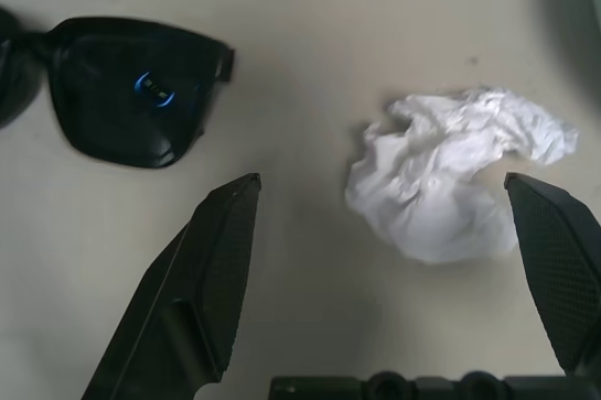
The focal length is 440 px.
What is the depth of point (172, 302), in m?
0.077
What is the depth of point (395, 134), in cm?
15.2
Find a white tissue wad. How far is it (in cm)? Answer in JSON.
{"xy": [447, 180], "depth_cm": 14.7}
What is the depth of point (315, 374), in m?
0.142
